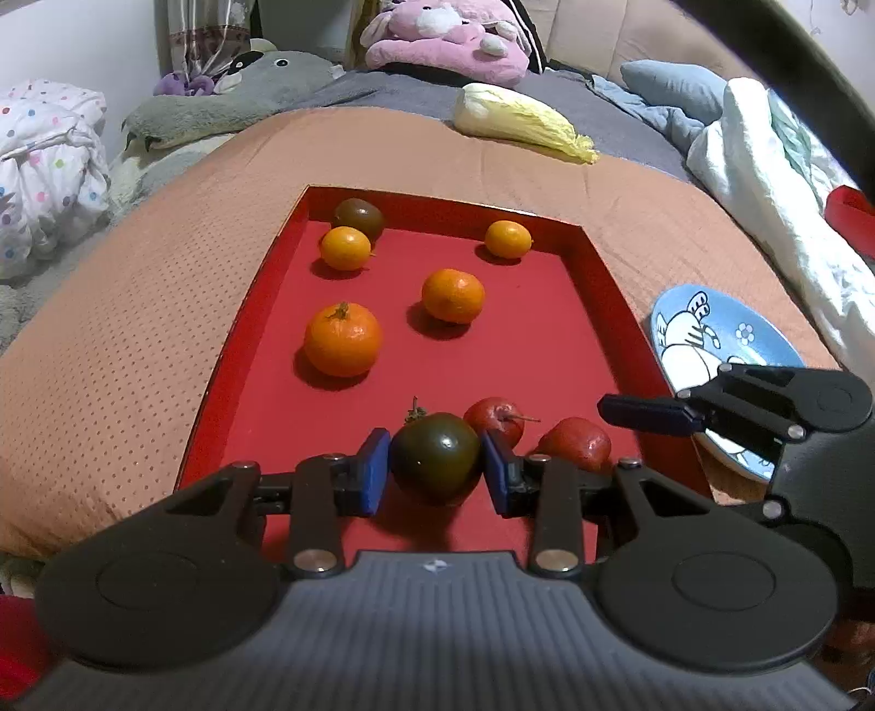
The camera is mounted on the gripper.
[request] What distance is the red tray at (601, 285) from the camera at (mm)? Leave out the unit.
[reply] 296
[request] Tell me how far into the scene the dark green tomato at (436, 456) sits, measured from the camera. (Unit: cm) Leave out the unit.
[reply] 14.0
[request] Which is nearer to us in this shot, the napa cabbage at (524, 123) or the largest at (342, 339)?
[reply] largest
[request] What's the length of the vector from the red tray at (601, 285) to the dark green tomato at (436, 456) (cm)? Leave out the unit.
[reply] 21.8
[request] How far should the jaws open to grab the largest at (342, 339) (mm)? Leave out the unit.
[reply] 40
